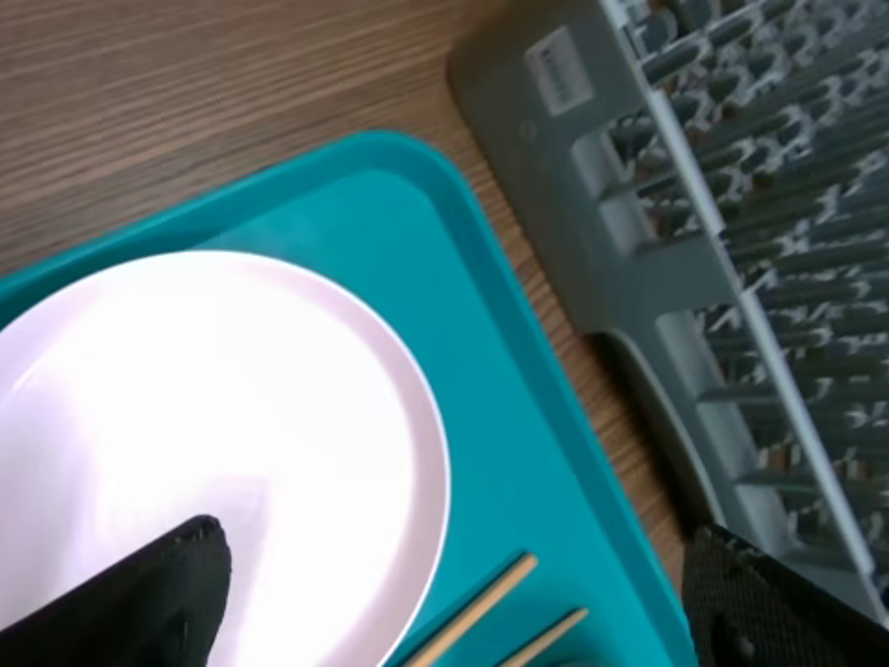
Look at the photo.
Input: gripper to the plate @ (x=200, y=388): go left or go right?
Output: Left
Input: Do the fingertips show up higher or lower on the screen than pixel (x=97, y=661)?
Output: Higher
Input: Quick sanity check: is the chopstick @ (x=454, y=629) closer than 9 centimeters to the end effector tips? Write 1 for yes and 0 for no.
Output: 0
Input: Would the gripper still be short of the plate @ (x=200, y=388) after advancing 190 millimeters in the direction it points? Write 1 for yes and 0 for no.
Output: 0
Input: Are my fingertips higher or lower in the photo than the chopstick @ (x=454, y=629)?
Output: Higher
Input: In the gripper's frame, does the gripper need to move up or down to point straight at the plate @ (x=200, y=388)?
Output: Down
